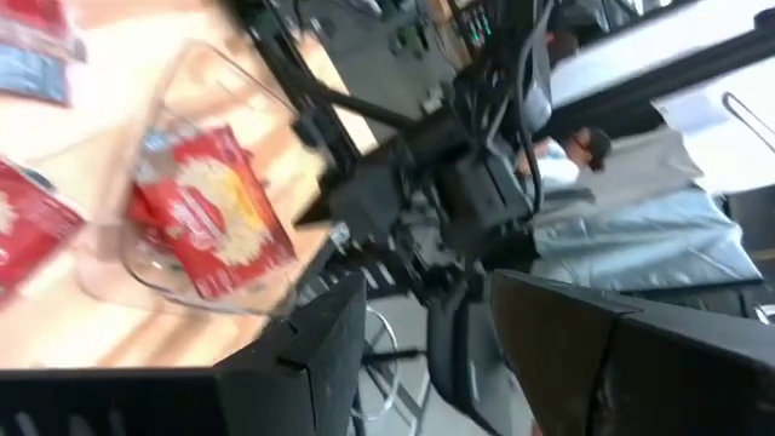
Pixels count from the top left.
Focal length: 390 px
(1) Sideways adjustment for the popcorn bag at pixel column 39, row 219, in centimetres? A rough figure will do. Leave out the unit. Use signs: + is right.
Solution: -32
(2) How far must you still advance to be level with the popcorn bag at pixel column 39, row 219, in centimetres? A rough figure will do. Leave out the unit.
Solution: 22
